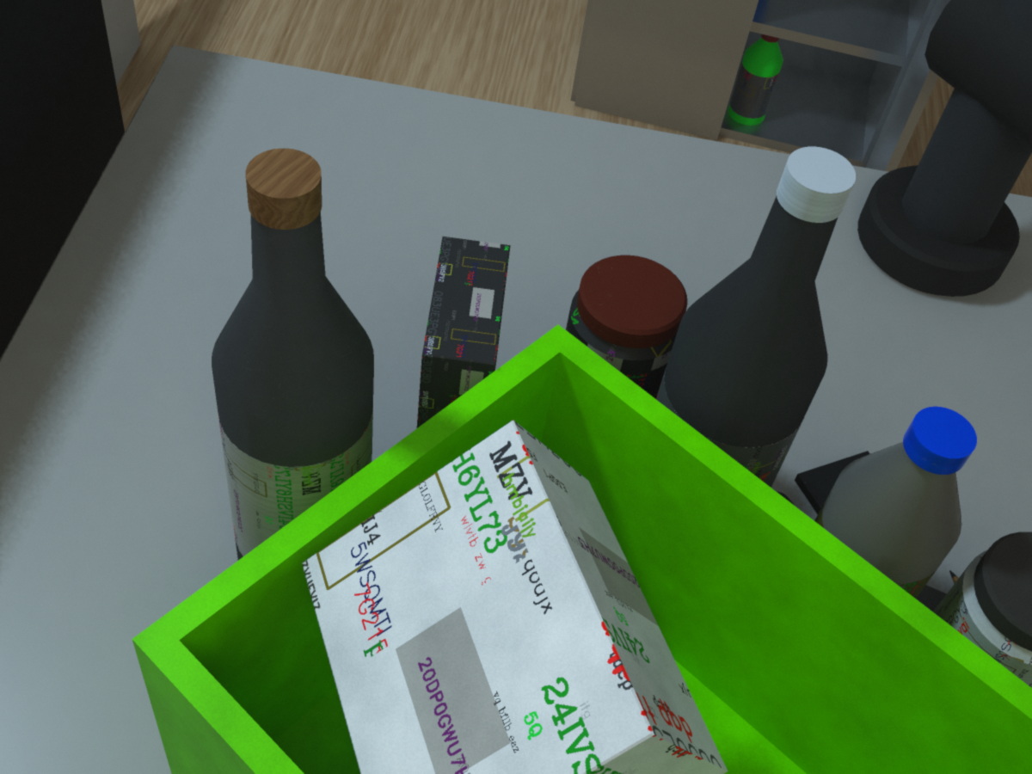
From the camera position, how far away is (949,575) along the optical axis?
765 mm

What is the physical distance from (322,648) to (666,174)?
1.692 ft

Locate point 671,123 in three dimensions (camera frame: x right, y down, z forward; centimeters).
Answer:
(26.8, -45.5, 211.3)

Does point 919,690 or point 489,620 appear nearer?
point 489,620

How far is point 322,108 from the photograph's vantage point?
984 millimetres

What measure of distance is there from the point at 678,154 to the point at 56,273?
48.6 cm

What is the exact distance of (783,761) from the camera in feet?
2.205

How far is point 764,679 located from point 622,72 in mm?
1569

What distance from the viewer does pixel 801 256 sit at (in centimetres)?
54.6

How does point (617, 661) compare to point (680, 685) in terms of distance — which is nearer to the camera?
point (617, 661)

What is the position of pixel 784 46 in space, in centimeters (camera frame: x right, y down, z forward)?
(48.8, -61.8, 222.5)

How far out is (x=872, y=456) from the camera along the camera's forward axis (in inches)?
23.93

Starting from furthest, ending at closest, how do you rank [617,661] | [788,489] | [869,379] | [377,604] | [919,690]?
1. [869,379]
2. [788,489]
3. [919,690]
4. [377,604]
5. [617,661]

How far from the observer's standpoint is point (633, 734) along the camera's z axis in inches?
16.77

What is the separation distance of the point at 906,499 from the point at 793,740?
16.3 centimetres

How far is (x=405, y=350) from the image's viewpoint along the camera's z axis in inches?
32.83

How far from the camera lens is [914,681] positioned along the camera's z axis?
1.838 feet
